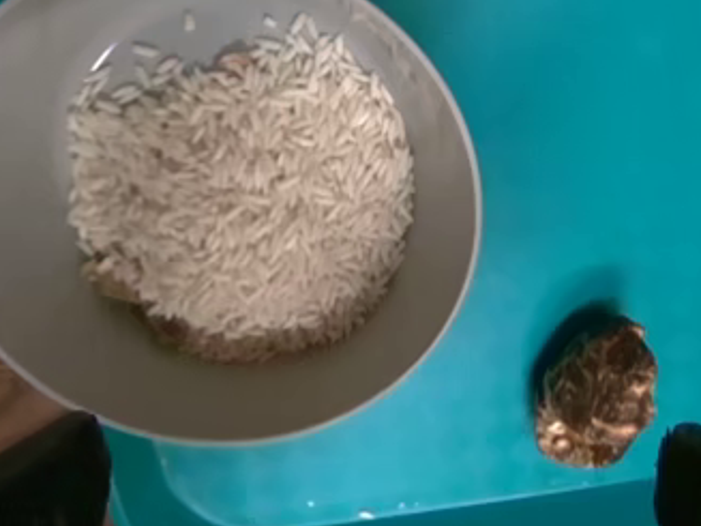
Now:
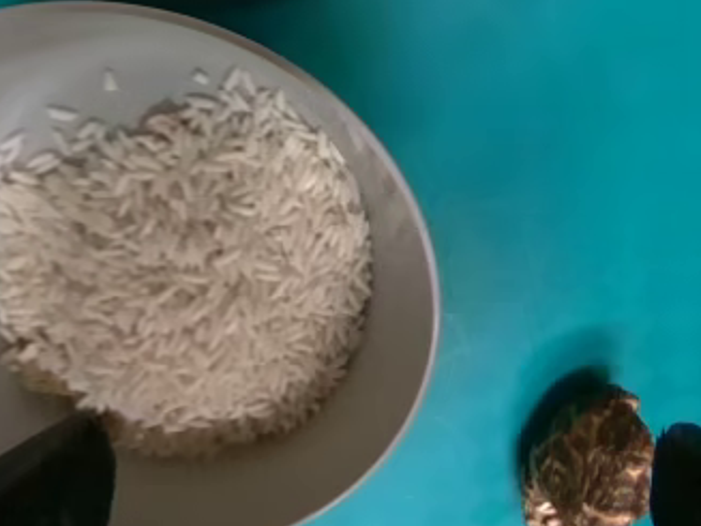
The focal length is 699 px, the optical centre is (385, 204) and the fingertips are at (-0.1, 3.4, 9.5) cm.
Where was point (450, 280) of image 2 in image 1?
[490, 209]
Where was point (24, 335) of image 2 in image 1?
[101, 250]
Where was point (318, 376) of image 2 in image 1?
[363, 293]
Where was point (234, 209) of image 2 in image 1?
[295, 139]
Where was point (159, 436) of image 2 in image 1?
[220, 342]
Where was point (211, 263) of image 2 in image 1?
[273, 186]
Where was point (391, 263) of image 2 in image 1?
[433, 192]
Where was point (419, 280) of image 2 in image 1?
[463, 205]
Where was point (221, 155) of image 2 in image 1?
[285, 92]
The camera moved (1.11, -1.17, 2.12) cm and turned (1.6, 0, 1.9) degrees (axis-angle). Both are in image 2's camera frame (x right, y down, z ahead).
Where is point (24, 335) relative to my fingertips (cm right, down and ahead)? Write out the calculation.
In image 1: (101, 250)
Lens distortion: small
With the camera's turn undone = (101, 250) rotated by (-1.6, 0, -1.9) degrees = (102, 279)
Shift in x = 102 - 24 = 78 px
Pixels from centre = 102 - 385 = -283 px
Depth = (focal length × move right - pixels from centre × move ahead) / shift = (699 × 1.11 - (-283) × 2.12) / 78 = (775.89 - (-599.96)) / 78 = 1375.85 / 78 = 17.6 cm
Right of the camera = (x - centre x) × depth / focal length = (24 - 385) × 17.6 / 699 = -9.1 cm
Down from the camera = (y - centre y) × depth / focal length = (335 - 204) × 17.6 / 699 = 3.3 cm
Offset = (right, down, depth) - fingertips = (-9.1, 3.3, 17.6) - (-0.1, 3.4, 9.5) = (-9.0, -0.1, 8.1) cm
Between the fingers? no
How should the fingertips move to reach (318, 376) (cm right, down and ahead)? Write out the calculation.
In image 1: (363, 293)
Lens distortion: small
With the camera's turn undone = (363, 293) rotated by (-1.6, 0, -1.9) degrees = (366, 314)
Shift in y = 314 - 376 = -62 px
Pixels from centre = 314 - 204 = 110 px
Depth = (focal length × move down - pixels from centre × move ahead) / shift = (699 × (-1.17) - 110 × 2.12) / (-62) = (-817.83 - 233.2) / (-62) = -1051.03 / (-62) = 17.0 cm
Right of the camera = (x - centre x) × depth / focal length = (318 - 385) × 17.0 / 699 = -1.6 cm
Down from the camera = (y - centre y) × depth / focal length = (376 - 204) × 17.0 / 699 = 4.2 cm
Offset = (right, down, depth) - fingertips = (-1.6, 4.2, 17.0) - (-0.1, 3.4, 9.5) = (-1.5, 0.8, 7.5) cm
Between the fingers? no
